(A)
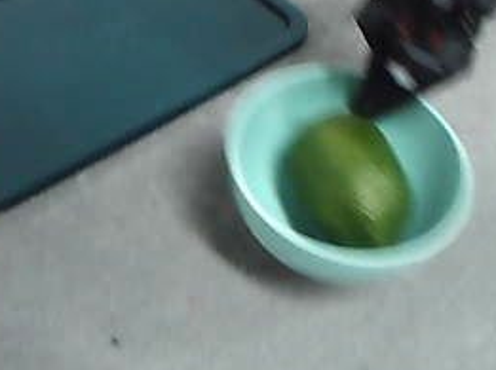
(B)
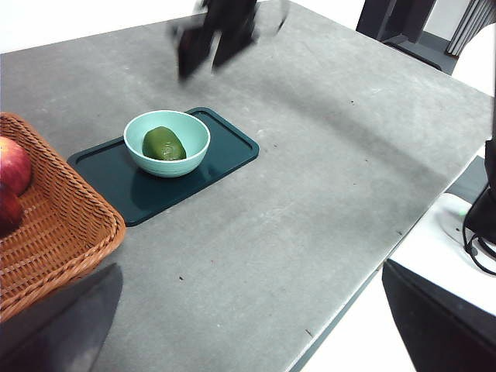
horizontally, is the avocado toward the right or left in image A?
Right.
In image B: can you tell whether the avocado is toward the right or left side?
Left.
